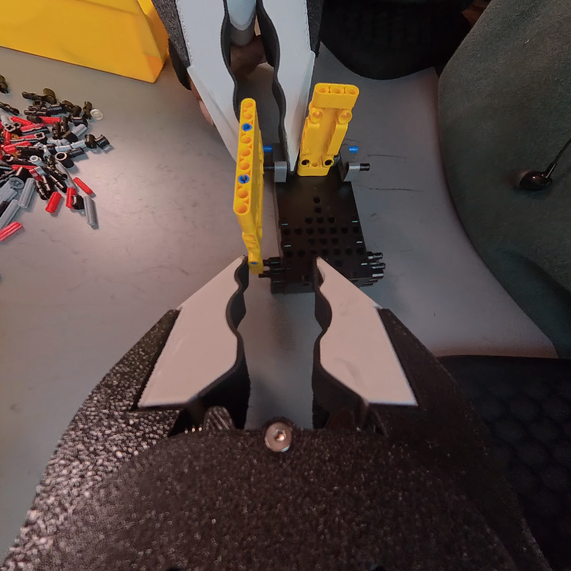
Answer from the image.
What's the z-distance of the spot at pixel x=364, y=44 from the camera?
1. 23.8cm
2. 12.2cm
1.
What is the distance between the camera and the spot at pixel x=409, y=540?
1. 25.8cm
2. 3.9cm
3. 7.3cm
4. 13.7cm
2.
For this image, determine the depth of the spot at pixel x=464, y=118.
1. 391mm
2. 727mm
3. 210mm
3.
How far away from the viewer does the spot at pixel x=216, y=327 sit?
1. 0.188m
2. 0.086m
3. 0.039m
2.
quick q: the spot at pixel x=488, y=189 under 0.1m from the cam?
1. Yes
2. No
2.
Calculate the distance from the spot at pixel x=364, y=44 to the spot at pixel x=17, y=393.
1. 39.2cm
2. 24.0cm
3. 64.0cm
1.
